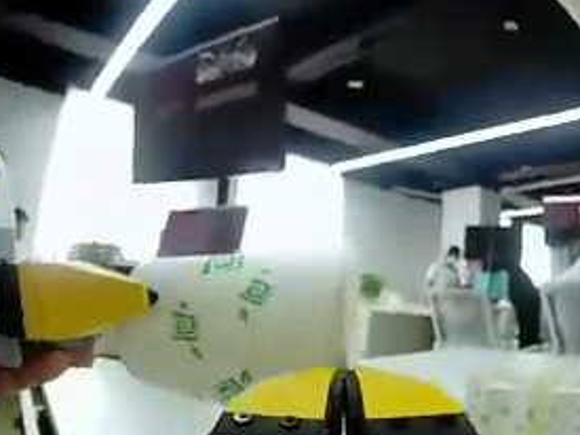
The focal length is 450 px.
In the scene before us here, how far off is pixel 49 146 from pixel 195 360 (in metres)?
5.14

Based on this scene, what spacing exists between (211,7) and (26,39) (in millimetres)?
2152

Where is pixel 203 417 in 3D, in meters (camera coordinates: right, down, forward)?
(-0.118, 0.263, 0.541)

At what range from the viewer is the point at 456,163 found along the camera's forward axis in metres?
5.57

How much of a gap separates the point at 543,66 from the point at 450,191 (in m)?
3.40

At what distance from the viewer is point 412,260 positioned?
20.491 ft

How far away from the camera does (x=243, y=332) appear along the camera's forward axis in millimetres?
140

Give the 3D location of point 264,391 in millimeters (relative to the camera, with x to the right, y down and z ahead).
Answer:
(-7, 45, 108)

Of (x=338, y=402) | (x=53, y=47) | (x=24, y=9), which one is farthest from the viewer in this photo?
(x=53, y=47)

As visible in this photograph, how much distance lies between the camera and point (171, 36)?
358.8 cm

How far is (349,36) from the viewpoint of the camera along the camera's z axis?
128.27 inches

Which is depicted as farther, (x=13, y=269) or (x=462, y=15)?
(x=462, y=15)

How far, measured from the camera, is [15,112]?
4.20 m

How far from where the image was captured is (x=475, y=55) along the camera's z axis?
316.1 cm

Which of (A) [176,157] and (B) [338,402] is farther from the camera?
(A) [176,157]

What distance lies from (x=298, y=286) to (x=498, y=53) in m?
3.58

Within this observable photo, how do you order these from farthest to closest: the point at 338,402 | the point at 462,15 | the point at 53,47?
1. the point at 53,47
2. the point at 462,15
3. the point at 338,402

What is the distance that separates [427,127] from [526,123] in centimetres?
115.7

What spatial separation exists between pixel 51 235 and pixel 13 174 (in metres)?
0.78

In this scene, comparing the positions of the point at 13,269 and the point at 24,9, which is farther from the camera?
the point at 24,9

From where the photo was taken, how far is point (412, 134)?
16.150 feet

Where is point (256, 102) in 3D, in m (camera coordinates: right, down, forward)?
(-0.080, -0.263, 1.005)

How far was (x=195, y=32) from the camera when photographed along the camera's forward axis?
11.473 feet
